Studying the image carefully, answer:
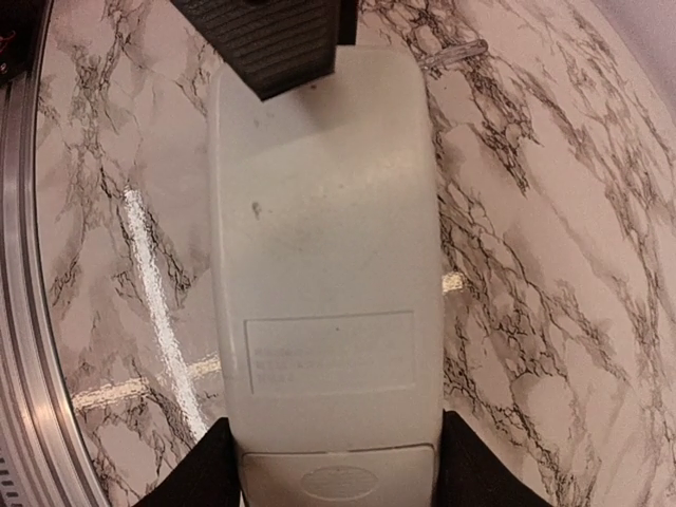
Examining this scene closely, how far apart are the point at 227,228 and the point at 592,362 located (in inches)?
11.81

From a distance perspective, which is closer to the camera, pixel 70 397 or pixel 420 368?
pixel 420 368

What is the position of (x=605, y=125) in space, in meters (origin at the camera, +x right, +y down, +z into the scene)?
(0.286, -0.130, 0.287)

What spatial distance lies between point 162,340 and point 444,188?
225 millimetres

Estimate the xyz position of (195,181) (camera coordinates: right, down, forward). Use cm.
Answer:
(-9.6, -5.0, 24.6)

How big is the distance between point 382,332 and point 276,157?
4.5cm

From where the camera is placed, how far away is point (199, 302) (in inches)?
9.01

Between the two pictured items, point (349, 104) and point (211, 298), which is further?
point (211, 298)

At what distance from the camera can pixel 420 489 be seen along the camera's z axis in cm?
7.8

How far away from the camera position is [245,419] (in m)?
0.08

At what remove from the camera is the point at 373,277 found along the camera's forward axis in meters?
0.08

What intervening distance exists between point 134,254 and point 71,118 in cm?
15.2

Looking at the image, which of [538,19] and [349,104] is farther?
[538,19]

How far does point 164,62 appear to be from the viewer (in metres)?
0.27

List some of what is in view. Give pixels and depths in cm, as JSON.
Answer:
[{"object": "seamed cover", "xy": [336, 481], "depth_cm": 7.8}, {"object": "remote control", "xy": [322, 275], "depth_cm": 7.8}]

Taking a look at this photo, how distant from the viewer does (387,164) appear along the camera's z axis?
7.8 cm

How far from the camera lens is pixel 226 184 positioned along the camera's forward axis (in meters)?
0.08

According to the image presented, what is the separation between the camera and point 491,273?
24.5 cm
